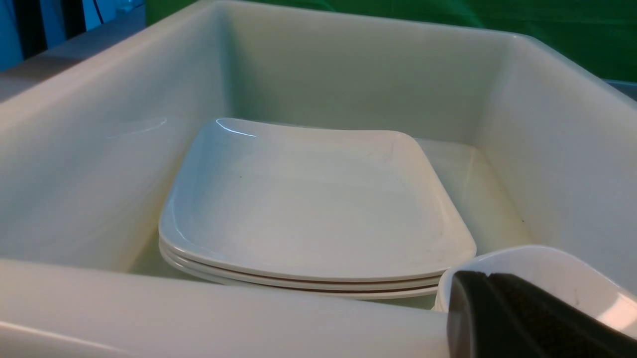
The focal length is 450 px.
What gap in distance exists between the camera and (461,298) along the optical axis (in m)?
0.110

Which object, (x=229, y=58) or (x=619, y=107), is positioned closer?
(x=619, y=107)

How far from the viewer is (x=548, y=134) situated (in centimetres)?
43.0

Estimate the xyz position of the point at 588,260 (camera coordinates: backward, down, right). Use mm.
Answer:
(-348, 59, 207)

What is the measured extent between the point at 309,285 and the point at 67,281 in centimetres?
18.3

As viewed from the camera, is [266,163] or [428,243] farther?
[266,163]

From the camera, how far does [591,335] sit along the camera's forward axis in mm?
90

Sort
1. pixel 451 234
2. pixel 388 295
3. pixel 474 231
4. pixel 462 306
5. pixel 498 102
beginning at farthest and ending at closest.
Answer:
1. pixel 498 102
2. pixel 474 231
3. pixel 451 234
4. pixel 388 295
5. pixel 462 306

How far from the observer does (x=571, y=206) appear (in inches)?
14.96

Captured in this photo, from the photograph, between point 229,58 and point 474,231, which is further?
point 229,58

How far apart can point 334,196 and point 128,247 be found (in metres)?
0.177

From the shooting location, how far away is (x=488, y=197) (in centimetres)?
49.9

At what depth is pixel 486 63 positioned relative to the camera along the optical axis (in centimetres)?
54.5

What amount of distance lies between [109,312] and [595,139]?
371mm

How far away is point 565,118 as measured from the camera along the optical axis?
406 millimetres

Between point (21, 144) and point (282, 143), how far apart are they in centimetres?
28.3

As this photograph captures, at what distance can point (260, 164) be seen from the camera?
0.441 meters

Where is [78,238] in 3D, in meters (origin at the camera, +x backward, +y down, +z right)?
(-0.274, 0.033, -0.147)

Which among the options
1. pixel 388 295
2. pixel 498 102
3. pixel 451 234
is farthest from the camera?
pixel 498 102

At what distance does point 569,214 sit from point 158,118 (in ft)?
1.160

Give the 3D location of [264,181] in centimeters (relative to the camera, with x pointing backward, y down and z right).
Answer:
(-41.6, -0.3, -5.2)

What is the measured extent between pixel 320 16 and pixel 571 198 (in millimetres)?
334

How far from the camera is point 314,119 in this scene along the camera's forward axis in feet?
1.934
